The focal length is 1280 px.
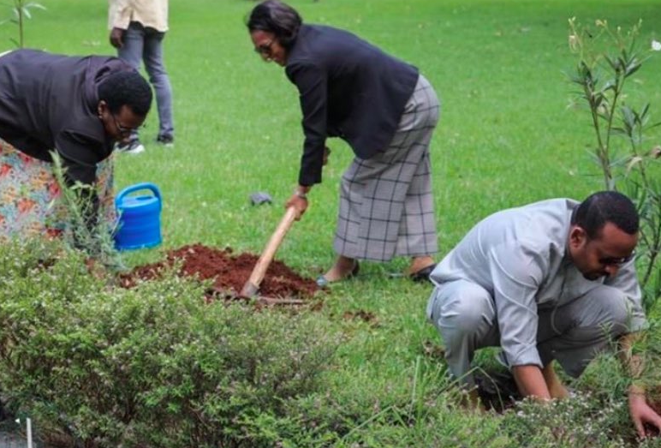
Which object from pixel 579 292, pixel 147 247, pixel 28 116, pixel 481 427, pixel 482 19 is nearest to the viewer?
pixel 481 427

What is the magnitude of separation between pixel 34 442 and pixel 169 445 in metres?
0.64

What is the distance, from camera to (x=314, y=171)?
6.32 metres

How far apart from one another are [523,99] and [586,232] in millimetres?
8731

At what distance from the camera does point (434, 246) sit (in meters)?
6.77

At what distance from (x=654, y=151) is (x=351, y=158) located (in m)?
4.86

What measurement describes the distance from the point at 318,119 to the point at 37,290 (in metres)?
2.18

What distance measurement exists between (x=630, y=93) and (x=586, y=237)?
842 centimetres

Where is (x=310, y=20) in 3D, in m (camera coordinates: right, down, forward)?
(-0.36, -3.60, 22.61)

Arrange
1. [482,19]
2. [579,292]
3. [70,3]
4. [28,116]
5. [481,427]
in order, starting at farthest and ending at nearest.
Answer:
[70,3] → [482,19] → [28,116] → [579,292] → [481,427]

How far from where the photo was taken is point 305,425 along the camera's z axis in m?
3.66

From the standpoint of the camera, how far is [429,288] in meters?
6.51

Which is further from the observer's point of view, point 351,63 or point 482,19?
point 482,19

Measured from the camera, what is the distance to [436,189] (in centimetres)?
866

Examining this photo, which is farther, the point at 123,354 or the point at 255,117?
the point at 255,117

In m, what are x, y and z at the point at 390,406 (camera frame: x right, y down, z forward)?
(0.18, 0.54, 3.79)

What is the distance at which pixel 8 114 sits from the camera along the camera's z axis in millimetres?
6054

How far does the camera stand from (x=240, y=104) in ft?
42.6

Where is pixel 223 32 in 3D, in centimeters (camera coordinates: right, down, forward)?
(-175, -313, 2098)

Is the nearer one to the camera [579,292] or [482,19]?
[579,292]

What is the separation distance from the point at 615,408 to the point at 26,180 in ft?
10.8

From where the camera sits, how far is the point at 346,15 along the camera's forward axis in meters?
23.5

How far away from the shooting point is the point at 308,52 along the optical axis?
247 inches
